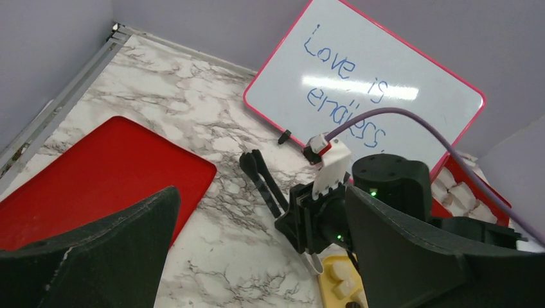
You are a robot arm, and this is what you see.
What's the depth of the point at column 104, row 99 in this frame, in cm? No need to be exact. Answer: Looks like 50 centimetres.
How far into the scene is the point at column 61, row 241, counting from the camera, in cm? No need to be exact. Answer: I'd estimate 8 centimetres.
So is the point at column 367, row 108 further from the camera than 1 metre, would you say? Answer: No.
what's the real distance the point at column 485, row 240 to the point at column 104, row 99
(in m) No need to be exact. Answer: roughly 0.59 metres
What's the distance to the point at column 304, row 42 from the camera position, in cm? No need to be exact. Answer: Around 59 centimetres.
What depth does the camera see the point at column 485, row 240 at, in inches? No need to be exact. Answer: I'd say 10 inches.
